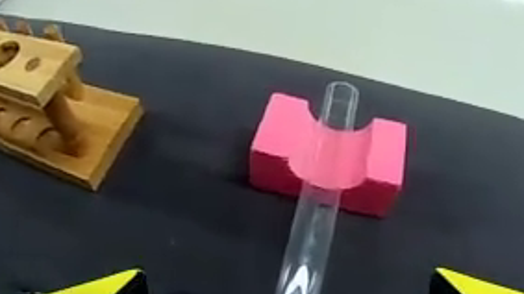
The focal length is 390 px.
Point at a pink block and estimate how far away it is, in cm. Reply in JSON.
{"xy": [358, 161], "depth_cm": 20.7}
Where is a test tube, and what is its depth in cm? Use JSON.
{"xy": [306, 257], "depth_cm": 18.6}
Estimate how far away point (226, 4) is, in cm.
171.7
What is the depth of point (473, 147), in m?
0.260
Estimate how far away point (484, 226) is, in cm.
22.1
